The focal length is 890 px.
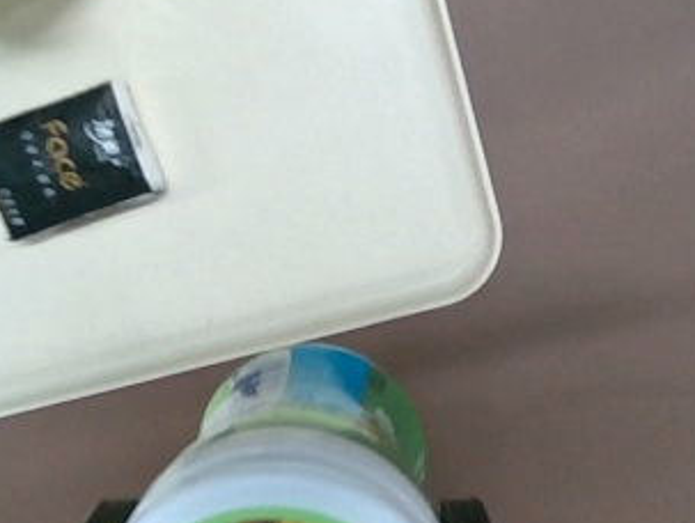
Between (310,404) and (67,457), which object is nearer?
(310,404)

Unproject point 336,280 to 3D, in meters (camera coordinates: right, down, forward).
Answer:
(-0.006, 0.009, 0.432)

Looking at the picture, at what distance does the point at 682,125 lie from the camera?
40.9 centimetres

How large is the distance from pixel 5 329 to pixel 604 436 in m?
0.305

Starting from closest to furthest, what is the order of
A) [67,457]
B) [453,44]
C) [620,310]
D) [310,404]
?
[310,404] < [453,44] < [620,310] < [67,457]

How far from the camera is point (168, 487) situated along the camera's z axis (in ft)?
0.424

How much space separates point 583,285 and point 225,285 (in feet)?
0.571

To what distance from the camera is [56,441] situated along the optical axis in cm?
46.0

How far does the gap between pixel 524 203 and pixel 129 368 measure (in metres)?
0.212

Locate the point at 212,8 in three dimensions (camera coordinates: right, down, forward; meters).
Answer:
(-0.063, -0.118, 0.408)

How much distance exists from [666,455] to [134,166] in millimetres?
295

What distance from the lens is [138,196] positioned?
0.403 m

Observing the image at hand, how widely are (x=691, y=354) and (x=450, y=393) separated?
0.119 metres

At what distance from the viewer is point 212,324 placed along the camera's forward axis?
0.441 meters

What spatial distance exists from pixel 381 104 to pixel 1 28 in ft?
0.604

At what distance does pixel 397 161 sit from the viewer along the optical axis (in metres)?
0.418

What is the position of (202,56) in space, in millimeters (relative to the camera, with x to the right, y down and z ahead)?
(-68, -97, 413)

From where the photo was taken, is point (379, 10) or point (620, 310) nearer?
point (379, 10)

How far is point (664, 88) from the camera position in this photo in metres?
0.406

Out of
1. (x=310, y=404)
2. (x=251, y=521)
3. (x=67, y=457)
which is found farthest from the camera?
(x=67, y=457)

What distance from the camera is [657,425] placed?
0.441m

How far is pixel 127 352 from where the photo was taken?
0.447 metres

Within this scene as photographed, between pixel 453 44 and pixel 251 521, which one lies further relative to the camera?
pixel 453 44
